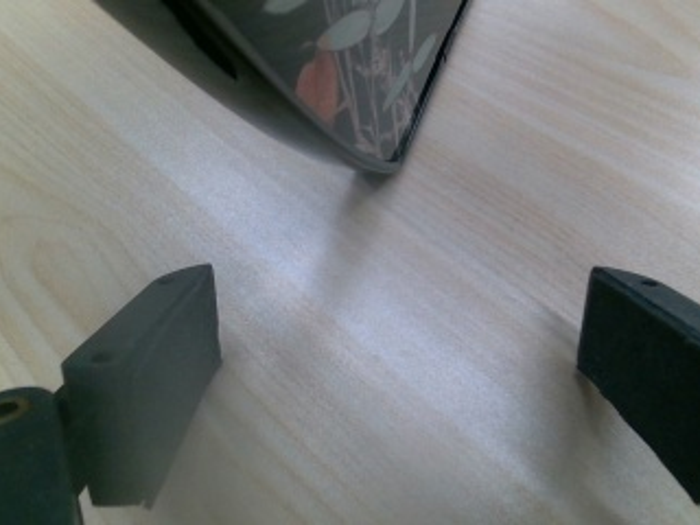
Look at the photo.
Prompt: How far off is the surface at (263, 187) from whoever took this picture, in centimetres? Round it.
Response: Roughly 13 centimetres.

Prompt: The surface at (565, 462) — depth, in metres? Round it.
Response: It's roughly 0.09 metres from the lens.

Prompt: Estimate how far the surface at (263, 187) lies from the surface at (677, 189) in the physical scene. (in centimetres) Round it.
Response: Around 11 centimetres, point to point.

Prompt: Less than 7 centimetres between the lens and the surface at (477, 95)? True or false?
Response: False.

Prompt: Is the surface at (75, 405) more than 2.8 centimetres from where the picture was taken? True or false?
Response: True.

